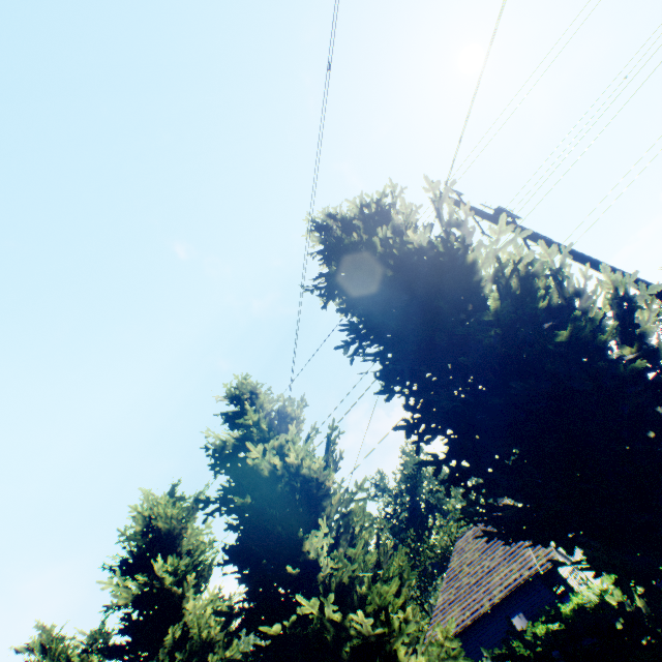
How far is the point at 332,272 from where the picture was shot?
5996 millimetres

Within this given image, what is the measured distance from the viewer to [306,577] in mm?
6027

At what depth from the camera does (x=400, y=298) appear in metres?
6.44

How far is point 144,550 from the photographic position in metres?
10.3

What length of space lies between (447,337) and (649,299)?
2640 mm

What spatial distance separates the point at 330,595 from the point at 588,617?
10.5ft

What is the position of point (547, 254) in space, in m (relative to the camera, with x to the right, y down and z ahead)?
(3.16, -1.11, 4.82)

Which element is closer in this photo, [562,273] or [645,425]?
[645,425]

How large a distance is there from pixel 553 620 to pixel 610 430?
2.34 metres

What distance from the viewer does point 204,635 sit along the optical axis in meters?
8.24

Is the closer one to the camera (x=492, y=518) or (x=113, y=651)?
(x=492, y=518)

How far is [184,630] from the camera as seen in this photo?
9289mm

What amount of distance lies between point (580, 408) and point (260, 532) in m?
6.90

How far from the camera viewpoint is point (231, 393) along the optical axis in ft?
32.4

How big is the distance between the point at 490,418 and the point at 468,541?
2886 centimetres

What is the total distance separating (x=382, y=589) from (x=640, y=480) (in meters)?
4.12

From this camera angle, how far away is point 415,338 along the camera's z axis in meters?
6.08

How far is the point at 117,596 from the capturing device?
8711 millimetres

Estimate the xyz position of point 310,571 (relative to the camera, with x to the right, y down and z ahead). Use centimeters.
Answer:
(-40, 481, 662)

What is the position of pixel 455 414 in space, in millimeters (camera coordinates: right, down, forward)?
(1996, 1333, 5301)

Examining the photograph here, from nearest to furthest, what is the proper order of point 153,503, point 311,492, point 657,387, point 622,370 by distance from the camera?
point 622,370, point 657,387, point 311,492, point 153,503

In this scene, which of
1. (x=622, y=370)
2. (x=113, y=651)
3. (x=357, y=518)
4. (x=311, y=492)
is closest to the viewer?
(x=622, y=370)
